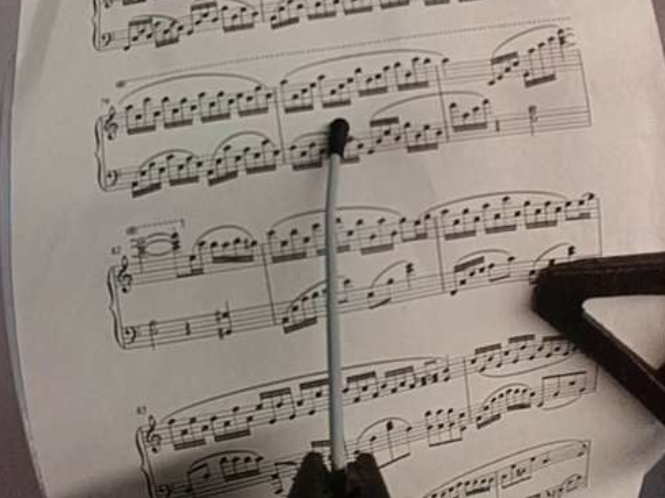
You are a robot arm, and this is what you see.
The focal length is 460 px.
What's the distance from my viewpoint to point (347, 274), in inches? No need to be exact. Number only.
5
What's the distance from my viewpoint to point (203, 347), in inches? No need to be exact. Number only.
5
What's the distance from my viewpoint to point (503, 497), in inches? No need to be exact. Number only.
6
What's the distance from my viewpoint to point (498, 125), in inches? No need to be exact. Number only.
5
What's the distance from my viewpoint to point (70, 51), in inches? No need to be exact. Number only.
5
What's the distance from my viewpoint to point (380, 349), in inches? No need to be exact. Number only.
5
